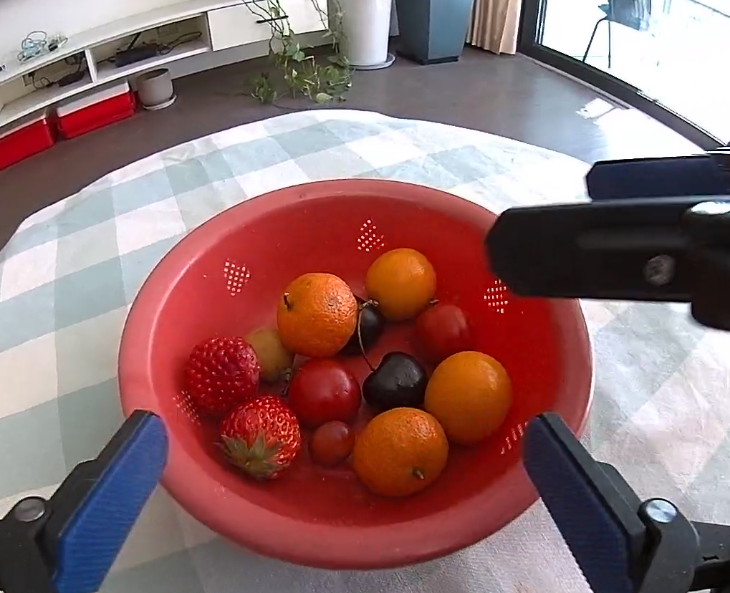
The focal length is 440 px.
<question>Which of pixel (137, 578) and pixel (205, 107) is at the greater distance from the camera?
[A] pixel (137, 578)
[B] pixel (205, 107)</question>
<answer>[B]</answer>
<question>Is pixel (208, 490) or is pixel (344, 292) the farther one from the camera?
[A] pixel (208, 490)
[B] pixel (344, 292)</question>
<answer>[B]</answer>
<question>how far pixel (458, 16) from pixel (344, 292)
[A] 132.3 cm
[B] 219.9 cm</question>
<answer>[B]</answer>
